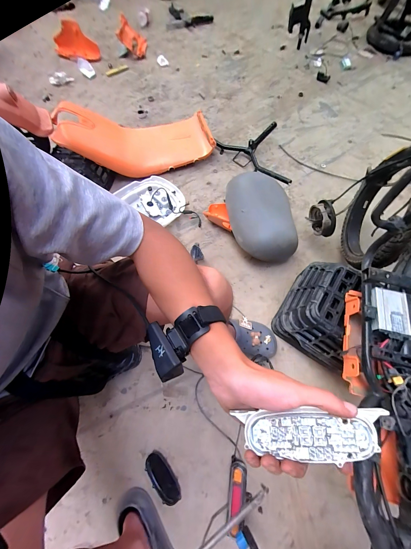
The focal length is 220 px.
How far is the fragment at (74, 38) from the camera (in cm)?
123.0
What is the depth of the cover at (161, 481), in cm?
62.1
